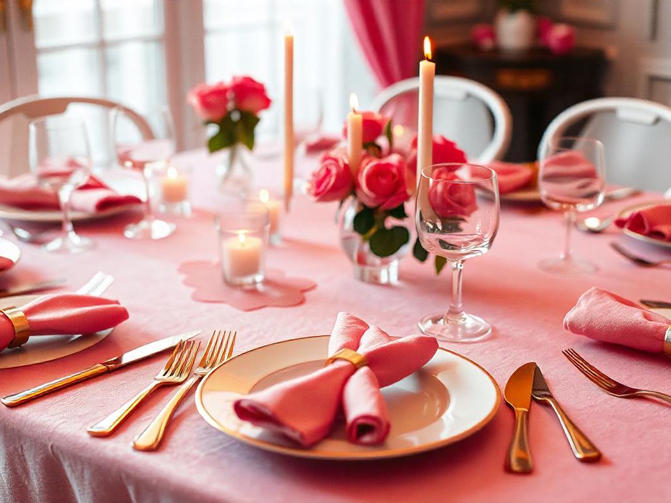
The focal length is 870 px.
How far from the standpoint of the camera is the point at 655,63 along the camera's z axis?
332 centimetres

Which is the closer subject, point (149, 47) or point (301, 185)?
point (301, 185)

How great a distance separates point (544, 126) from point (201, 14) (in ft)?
4.57

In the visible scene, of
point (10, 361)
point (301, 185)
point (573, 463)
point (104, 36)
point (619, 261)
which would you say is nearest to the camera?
point (573, 463)

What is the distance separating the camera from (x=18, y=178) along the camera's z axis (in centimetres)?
170

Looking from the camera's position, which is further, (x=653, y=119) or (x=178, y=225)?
(x=653, y=119)

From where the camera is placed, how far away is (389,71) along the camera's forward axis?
3.36 m

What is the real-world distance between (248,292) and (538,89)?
93.0 inches

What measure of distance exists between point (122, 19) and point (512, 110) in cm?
150

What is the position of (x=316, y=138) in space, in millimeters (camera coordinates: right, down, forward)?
(-45, -276, 2121)

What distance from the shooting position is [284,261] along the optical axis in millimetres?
1422

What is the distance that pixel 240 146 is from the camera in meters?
1.77

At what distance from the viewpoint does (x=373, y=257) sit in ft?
4.34

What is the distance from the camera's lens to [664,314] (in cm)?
113

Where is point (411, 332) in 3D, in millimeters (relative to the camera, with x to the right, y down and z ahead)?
(99, 106, 1130)

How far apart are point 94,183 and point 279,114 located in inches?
16.2

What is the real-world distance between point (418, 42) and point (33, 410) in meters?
2.82

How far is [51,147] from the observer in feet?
4.57

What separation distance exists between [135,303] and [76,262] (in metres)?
0.21

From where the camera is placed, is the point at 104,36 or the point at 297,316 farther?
the point at 104,36

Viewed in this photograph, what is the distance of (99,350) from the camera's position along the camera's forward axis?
1079 millimetres

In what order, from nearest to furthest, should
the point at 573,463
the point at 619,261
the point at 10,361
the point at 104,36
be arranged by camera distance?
the point at 573,463 < the point at 10,361 < the point at 619,261 < the point at 104,36

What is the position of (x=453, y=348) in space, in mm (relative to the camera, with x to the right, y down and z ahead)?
(146, 121, 1074)
